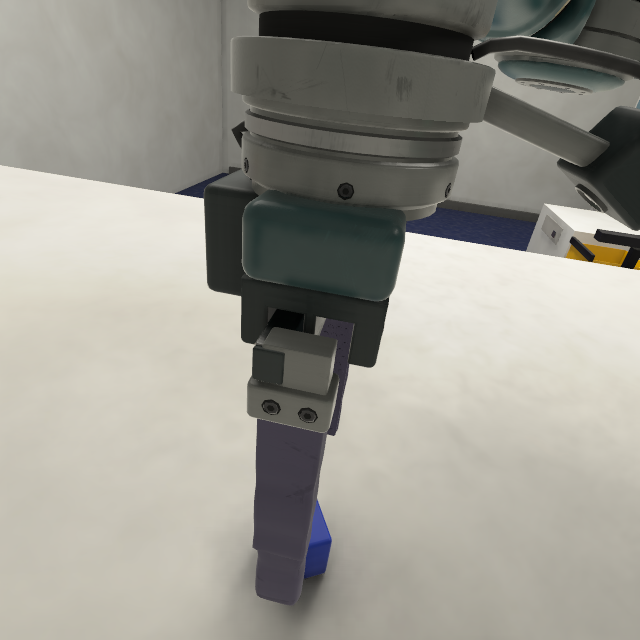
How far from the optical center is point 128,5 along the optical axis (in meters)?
2.95

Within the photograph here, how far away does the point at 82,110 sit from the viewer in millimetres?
2719

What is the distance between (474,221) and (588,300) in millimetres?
4110

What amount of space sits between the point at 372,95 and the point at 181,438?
0.867 ft

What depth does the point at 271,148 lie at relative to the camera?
102mm

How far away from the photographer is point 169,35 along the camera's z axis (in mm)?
3489

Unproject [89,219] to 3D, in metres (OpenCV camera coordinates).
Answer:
(-0.359, -0.156, 0.642)

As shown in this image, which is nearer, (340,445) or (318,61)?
(318,61)

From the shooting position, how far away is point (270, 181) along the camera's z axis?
10.6 cm

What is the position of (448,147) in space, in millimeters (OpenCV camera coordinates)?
(32, -43, 104)

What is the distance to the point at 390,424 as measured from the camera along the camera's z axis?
1.061ft

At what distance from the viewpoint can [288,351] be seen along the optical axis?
9.7 cm

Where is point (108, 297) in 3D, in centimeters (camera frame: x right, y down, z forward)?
(-22.8, -2.4, 44.5)

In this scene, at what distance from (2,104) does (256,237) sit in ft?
9.47

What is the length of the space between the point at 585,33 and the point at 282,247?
234 millimetres

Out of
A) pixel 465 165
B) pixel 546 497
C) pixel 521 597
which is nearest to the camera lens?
pixel 521 597

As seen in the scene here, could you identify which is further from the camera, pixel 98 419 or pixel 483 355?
pixel 483 355

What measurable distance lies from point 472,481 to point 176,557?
19.3cm

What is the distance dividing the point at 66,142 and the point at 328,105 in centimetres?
321.5

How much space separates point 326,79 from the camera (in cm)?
8.6

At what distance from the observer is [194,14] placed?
12.469ft

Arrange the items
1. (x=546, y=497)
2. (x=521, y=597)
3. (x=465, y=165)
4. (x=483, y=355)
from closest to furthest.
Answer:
(x=521, y=597) → (x=546, y=497) → (x=483, y=355) → (x=465, y=165)

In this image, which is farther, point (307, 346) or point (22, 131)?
point (22, 131)
